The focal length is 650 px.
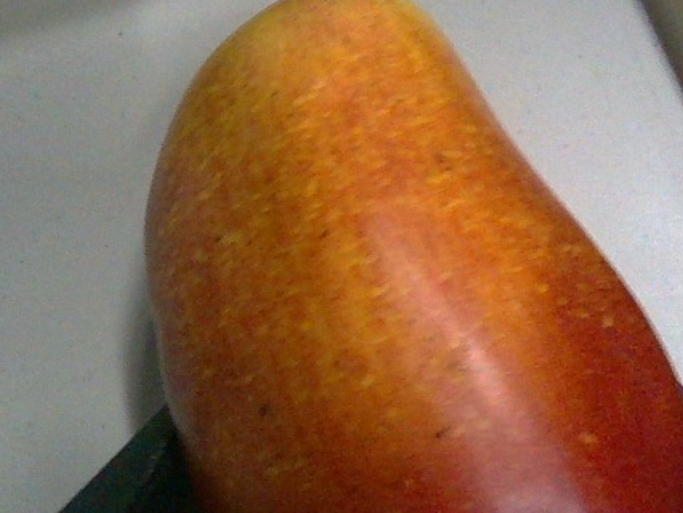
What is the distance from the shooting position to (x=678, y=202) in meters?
0.12

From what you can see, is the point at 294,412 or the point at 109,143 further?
the point at 109,143

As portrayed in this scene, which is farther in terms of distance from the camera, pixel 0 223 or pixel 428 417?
pixel 0 223

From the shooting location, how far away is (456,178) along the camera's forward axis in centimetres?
7.2

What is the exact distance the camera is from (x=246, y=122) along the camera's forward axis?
76 millimetres

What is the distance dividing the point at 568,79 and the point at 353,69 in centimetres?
7.3

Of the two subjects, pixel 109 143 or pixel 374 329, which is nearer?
pixel 374 329

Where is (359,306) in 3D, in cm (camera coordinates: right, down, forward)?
(0.2, 0.5, 6.4)

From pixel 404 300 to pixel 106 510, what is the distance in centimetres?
4.1

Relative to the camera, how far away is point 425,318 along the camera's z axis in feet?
0.21

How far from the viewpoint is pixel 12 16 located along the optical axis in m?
0.14

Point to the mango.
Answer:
[428,286]

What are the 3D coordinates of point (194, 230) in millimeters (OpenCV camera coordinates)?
(-17, -3, 75)

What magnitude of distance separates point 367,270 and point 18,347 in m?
0.09

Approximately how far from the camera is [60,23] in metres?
0.14

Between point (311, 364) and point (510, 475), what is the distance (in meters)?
0.02

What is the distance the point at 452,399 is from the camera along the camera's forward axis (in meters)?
0.06

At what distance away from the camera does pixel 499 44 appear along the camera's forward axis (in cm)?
13.5
